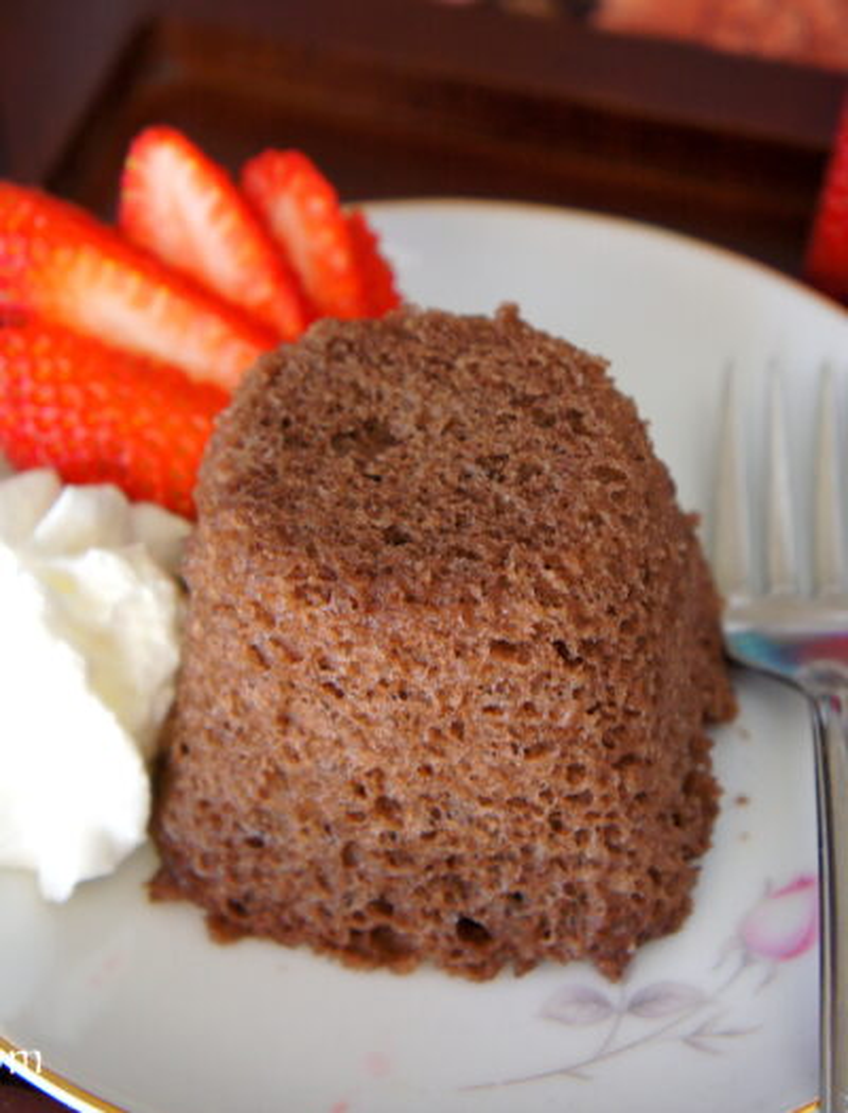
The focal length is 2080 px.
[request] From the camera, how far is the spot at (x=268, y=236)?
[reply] The depth is 25.9 cm.
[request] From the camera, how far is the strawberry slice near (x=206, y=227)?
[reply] The depth is 25.7 cm.
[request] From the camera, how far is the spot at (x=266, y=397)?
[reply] The depth is 22.3 cm.
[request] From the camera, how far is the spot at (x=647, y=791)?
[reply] The depth is 21.5 cm.
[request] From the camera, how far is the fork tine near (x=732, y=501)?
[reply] The depth is 25.7 cm.
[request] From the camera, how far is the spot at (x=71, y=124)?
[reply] The depth is 33.2 cm.
